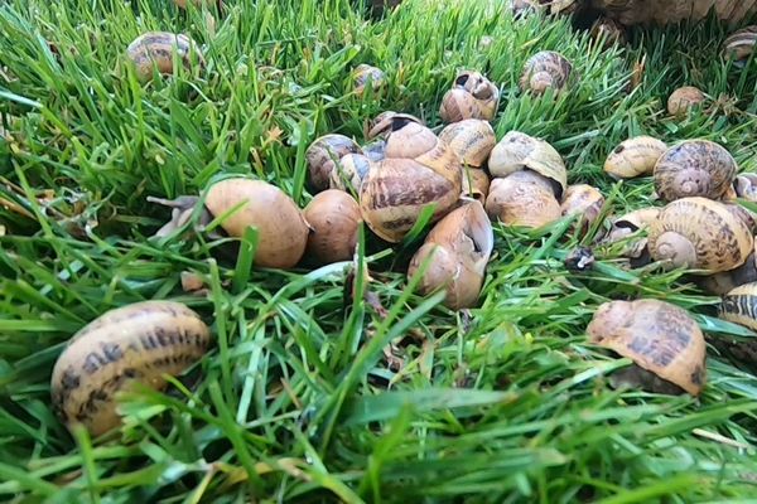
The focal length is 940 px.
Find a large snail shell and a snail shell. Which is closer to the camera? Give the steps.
Large snail shell: pixel (654, 339), depth ≈ 23.4 cm
Snail shell: pixel (124, 359), depth ≈ 20.0 cm
Comparison: 20.0 < 23.4
Answer: snail shell
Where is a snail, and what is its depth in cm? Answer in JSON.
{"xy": [250, 214], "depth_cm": 23.7}
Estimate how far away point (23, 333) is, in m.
0.209
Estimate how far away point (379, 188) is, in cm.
26.1
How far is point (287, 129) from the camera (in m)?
0.310
